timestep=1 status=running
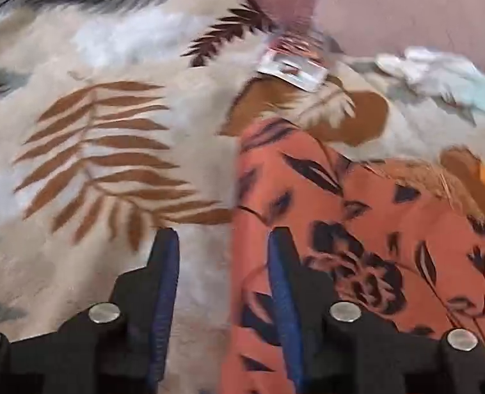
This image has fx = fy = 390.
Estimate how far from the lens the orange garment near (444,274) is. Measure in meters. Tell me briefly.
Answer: 0.208 metres.
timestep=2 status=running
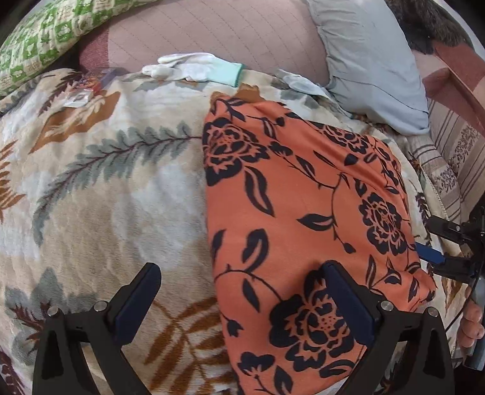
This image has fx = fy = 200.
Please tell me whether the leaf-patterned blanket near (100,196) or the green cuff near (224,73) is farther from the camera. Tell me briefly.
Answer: The green cuff lies farther out.
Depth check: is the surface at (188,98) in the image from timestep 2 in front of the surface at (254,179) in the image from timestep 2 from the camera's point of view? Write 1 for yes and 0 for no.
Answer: 0
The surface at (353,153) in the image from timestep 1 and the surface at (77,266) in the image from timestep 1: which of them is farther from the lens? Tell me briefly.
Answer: The surface at (353,153) in the image from timestep 1 is further away.
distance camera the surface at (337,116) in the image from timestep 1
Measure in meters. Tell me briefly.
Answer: Around 0.331 metres.
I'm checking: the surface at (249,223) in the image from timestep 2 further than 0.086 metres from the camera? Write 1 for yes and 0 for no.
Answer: 1
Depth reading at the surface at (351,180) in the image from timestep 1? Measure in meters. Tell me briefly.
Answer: The depth is 0.232 metres.
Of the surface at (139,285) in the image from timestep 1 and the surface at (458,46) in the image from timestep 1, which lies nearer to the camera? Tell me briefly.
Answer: The surface at (139,285) in the image from timestep 1 sits closer.
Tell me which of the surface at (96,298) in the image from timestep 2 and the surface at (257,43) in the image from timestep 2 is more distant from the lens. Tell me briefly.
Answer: The surface at (257,43) in the image from timestep 2.
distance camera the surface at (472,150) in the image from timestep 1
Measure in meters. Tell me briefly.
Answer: It's about 0.341 metres away.
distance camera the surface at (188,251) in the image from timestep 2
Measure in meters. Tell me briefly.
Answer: Depth: 0.155 metres.
